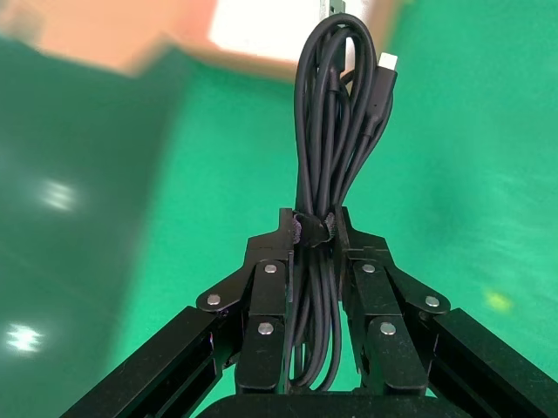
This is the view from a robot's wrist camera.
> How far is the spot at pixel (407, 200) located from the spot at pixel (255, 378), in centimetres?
About 25.6 cm.
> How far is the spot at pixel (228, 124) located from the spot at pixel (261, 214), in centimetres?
About 9.0 cm.
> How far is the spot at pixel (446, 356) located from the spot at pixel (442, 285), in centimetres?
About 22.0 cm.
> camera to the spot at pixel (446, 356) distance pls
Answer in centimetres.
Its depth is about 9.7 cm.
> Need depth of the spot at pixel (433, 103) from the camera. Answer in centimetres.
Roughly 29.8 cm.
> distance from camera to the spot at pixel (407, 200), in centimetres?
Looks like 30.8 cm.
